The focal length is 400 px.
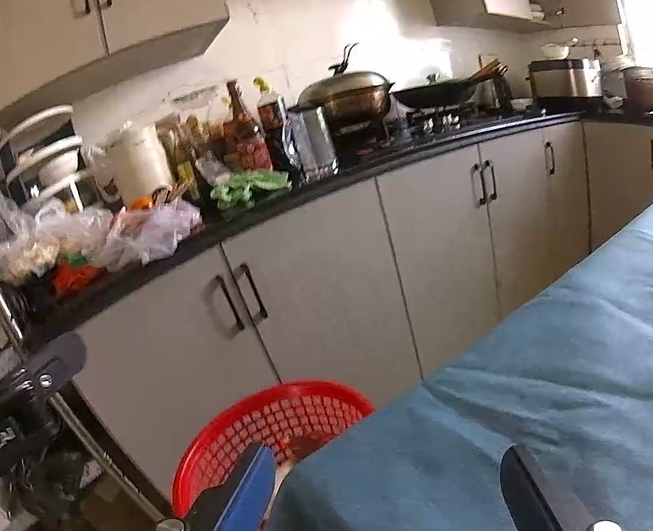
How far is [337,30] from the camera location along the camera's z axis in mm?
1358

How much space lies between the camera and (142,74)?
1.059 m

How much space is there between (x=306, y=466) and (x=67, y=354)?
0.492ft

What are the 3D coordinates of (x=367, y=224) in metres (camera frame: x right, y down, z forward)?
(0.094, -0.097, 0.927)

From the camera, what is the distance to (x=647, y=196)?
1.218m

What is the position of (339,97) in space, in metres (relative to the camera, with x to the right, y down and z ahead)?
(0.021, -0.487, 1.076)

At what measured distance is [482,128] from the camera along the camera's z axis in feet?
3.553

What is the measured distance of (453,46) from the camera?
5.404 feet

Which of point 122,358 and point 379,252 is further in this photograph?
point 379,252

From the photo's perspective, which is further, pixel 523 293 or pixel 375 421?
pixel 523 293

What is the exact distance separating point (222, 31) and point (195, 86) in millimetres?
222

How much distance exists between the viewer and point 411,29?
1.518 metres

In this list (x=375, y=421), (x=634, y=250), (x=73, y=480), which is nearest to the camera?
(x=375, y=421)

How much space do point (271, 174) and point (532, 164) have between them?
90.1 cm

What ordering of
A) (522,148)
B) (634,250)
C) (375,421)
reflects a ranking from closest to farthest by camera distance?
(375,421) → (634,250) → (522,148)

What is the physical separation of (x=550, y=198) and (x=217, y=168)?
1.159 metres

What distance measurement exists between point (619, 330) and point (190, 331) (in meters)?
0.721

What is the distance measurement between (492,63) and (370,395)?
1131mm

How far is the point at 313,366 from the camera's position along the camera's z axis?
919 millimetres

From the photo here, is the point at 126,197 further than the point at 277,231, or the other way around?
the point at 126,197

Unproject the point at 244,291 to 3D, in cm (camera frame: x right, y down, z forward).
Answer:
(-16.8, 4.8, 80.4)

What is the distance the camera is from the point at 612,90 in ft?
4.781

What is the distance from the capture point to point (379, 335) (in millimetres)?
1008
